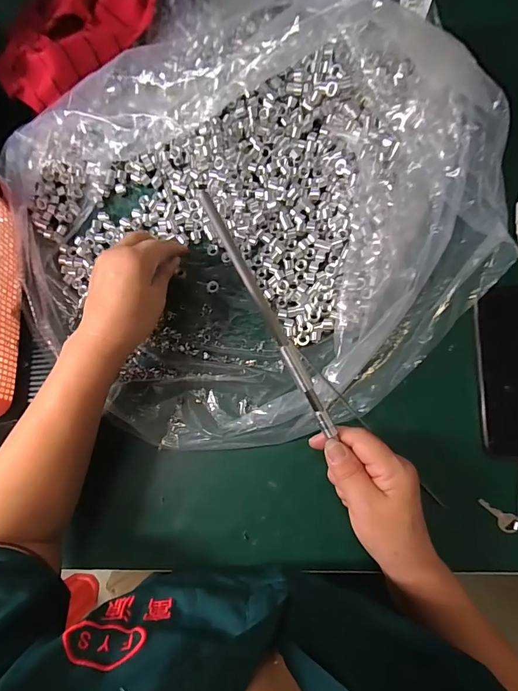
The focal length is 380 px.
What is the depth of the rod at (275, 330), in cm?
27.8
